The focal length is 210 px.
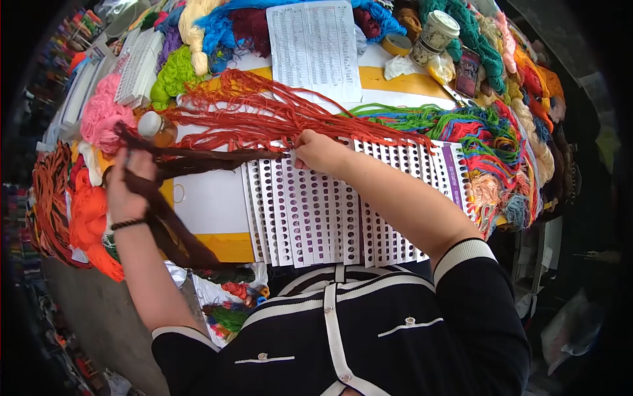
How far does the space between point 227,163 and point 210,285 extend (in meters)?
0.93

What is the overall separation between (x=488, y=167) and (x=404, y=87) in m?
0.29

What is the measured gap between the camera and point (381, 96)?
0.43 meters

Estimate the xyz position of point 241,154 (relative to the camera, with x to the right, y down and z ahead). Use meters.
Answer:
(-0.150, -0.093, 0.401)

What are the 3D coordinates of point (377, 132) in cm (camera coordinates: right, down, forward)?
(13.3, -14.0, 39.4)

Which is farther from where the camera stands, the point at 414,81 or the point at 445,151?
the point at 414,81

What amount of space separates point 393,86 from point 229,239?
539 mm

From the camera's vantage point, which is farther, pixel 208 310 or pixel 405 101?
pixel 208 310

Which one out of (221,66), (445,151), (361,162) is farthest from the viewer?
(221,66)

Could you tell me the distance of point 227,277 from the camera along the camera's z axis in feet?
3.00

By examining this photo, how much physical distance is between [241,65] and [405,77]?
43.8 centimetres

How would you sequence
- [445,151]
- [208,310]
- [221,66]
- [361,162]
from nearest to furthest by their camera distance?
[361,162], [445,151], [221,66], [208,310]

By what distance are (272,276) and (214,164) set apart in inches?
12.36

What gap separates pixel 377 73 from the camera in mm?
435

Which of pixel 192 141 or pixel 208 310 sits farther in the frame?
pixel 208 310

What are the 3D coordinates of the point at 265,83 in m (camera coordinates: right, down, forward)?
(-0.113, -0.278, 0.423)

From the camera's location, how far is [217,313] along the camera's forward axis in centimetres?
96.5

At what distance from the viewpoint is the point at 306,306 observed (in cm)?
26.4

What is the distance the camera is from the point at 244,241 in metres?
0.41

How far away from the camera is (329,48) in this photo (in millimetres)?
400

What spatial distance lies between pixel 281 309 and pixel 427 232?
235 mm

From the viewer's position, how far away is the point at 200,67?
1.290 feet

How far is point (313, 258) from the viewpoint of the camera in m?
0.37
